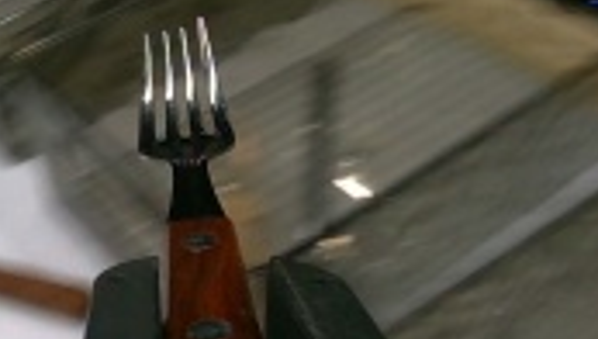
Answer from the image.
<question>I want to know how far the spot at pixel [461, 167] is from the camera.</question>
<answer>10.5 in</answer>
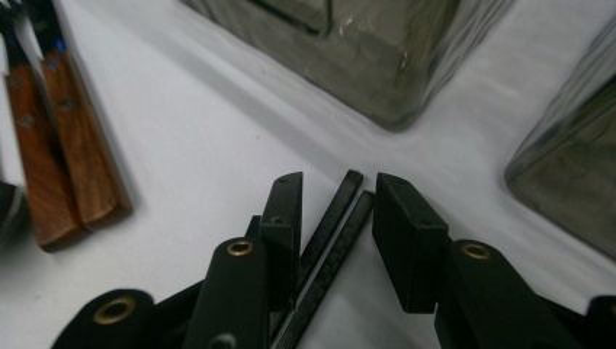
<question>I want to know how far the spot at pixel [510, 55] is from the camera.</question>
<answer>5.4 in</answer>
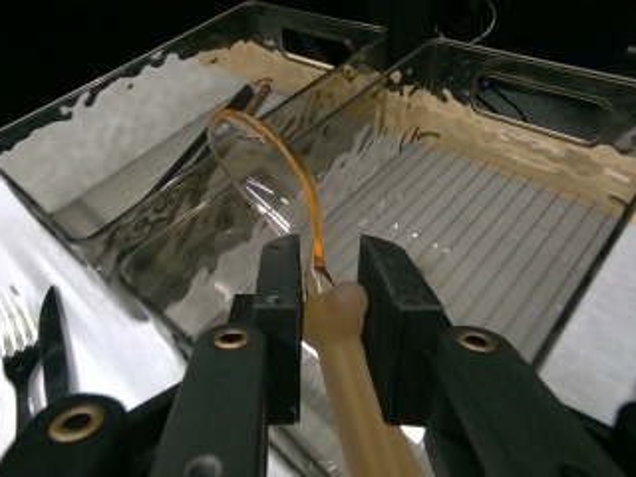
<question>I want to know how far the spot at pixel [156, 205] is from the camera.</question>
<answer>8.6 in</answer>
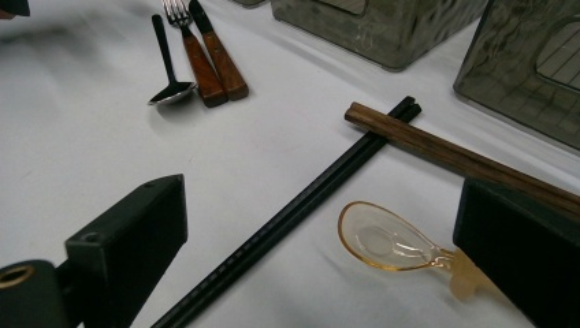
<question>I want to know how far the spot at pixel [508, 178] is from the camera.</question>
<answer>5.6 in</answer>
